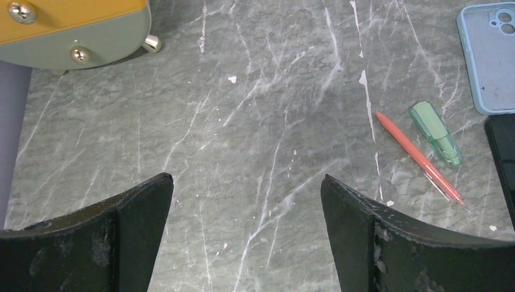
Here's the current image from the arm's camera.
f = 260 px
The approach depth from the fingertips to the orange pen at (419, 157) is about 4.3 in.
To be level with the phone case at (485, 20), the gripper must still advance 10.7 in.
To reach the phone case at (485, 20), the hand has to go right.
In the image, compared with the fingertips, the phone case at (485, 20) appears higher.
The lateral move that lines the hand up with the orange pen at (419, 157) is 7.9 in right.
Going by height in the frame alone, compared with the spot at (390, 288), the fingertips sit higher.
